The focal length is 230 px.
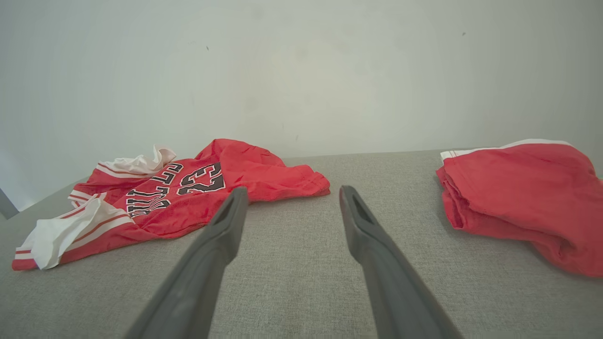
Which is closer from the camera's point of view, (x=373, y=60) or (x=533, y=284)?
(x=533, y=284)

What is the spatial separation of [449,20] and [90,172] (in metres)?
1.129

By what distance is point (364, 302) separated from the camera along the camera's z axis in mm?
190

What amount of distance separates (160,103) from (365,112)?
0.560 meters

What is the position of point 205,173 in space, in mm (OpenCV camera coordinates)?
(-173, -24, 410)

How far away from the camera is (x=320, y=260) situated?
9.04 inches

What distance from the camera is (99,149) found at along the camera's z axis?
0.724 meters

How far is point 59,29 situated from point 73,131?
11.52 inches

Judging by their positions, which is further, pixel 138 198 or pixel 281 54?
pixel 281 54

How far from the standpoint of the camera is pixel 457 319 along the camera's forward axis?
0.552 feet

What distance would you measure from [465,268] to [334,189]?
18.0 centimetres

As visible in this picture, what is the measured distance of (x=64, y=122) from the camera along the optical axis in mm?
698

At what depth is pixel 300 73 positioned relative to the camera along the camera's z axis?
557 mm

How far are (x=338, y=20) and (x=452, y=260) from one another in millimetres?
526

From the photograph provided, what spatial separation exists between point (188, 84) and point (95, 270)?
0.509 m

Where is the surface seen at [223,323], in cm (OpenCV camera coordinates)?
(-6.6, 11.5, 18.9)

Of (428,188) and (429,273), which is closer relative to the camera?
(429,273)

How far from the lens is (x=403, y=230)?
0.252m

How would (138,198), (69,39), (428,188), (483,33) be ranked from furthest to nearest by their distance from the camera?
(69,39) → (483,33) → (138,198) → (428,188)

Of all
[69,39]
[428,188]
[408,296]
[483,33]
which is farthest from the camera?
[69,39]

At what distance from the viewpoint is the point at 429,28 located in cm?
48.5

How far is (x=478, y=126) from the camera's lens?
556mm

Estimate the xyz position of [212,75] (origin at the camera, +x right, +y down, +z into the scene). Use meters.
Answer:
(-0.231, -0.285, 0.584)
